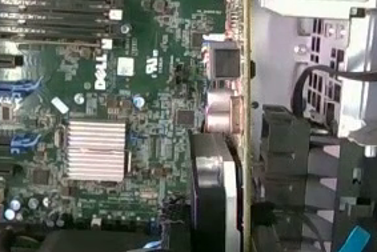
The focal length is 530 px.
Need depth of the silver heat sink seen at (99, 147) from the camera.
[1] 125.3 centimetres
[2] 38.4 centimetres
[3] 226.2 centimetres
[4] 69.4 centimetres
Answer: 2
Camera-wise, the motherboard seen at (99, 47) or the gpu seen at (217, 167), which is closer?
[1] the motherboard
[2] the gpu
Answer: 2
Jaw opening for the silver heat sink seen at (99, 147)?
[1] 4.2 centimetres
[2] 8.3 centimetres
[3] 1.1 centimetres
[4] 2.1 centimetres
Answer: 1
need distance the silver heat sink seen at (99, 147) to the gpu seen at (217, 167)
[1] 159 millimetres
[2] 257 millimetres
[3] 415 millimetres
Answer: 2
